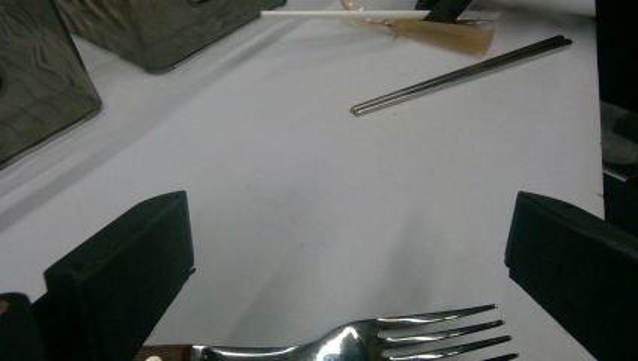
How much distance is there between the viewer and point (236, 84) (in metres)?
0.204

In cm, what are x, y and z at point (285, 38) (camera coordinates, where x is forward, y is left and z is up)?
(24.6, 2.4, 10.7)

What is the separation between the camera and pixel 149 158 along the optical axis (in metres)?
0.161

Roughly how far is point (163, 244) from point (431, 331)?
0.330ft

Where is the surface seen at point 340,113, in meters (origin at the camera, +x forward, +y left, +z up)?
(0.197, -0.014, 0.040)

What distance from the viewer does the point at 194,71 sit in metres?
0.209

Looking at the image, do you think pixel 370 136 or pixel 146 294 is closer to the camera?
pixel 146 294

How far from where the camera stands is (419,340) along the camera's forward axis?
11.9 centimetres

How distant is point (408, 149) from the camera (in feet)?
0.603

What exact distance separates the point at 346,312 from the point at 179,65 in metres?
0.182

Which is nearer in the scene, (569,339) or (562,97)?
(569,339)

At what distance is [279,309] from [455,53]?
238 mm

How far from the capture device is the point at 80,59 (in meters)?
0.158

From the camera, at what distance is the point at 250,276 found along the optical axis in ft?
0.423

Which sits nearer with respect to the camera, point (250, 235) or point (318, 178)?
point (250, 235)

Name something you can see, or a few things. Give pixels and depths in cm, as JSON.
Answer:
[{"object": "fork", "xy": [391, 342], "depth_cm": 11.7}]

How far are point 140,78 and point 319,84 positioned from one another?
111 mm

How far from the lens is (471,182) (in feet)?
0.567
